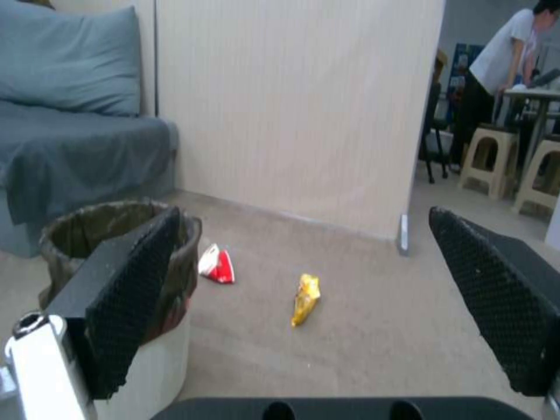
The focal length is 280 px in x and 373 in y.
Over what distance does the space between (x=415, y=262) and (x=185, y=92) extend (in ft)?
4.28

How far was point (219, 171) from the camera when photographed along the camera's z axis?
1.57m

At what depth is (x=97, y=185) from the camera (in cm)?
105.0

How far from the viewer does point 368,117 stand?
1315 millimetres

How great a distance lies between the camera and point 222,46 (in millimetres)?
1406

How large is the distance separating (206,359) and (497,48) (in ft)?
12.51

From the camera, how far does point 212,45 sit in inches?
55.88

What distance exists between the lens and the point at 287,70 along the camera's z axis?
4.449 ft

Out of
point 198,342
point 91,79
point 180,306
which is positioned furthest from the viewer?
point 91,79

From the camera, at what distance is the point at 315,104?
4.468ft

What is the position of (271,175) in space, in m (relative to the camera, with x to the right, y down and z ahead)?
(-0.044, -0.139, 1.503)

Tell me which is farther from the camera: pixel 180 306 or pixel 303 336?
pixel 303 336

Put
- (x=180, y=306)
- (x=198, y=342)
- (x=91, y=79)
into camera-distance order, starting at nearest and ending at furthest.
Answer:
(x=180, y=306) → (x=198, y=342) → (x=91, y=79)

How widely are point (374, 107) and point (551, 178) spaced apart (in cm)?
196.4

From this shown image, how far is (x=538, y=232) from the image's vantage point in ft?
6.07

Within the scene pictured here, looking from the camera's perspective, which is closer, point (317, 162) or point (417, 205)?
point (317, 162)

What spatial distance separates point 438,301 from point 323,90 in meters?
0.83

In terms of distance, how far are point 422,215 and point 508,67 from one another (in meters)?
2.31

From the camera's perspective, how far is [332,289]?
97.2 centimetres

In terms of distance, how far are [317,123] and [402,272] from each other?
64.3 centimetres

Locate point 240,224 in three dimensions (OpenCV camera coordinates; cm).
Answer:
(-18.7, 5.1, 133.4)

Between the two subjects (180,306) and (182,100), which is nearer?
(180,306)

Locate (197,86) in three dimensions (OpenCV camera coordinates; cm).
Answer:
(-43.4, -49.1, 148.8)
